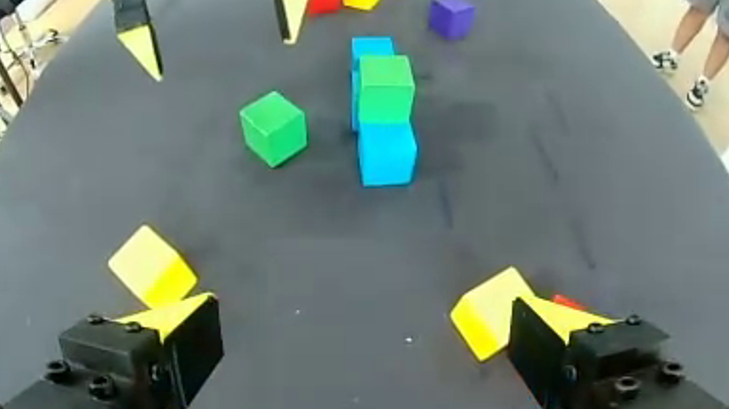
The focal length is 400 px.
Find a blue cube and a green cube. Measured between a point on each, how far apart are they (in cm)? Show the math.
Blue cube: pixel (387, 143), depth ≈ 22.9 cm
Green cube: pixel (273, 120), depth ≈ 23.6 cm
Gap in the image plane ≈ 7.0 cm
Depth gap = 23.6 - 22.9 = 0.7 cm
Distance = sqrt(gap in the image plane^2 + depth gap^2) = sqrt(7.0^2 + 0.7^2) = 7.0 cm
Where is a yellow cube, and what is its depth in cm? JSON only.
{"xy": [149, 267], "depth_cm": 16.6}
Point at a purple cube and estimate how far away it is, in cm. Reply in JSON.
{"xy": [453, 12], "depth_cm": 34.3}
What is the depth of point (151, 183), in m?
0.234
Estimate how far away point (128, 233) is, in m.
0.209
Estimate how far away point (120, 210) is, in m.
0.219
